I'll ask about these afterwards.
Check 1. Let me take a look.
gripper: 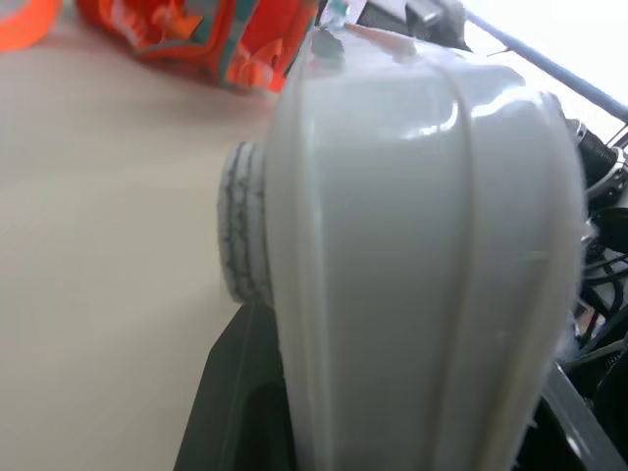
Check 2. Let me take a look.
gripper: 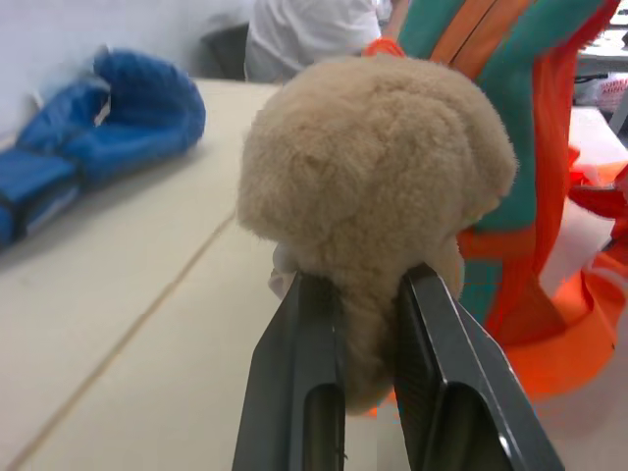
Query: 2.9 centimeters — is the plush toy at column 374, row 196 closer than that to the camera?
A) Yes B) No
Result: B
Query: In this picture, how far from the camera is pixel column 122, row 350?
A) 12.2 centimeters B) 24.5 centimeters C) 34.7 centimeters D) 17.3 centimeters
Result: B
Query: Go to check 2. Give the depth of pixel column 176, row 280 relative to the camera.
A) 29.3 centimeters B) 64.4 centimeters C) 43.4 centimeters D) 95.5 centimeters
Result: A
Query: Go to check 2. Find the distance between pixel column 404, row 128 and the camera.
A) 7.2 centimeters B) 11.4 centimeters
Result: A
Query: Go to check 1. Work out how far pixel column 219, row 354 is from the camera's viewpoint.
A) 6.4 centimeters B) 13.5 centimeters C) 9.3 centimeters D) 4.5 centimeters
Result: A
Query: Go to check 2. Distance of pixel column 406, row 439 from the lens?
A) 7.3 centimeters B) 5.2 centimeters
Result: A
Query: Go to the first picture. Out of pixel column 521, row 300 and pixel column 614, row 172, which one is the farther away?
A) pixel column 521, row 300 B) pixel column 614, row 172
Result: B
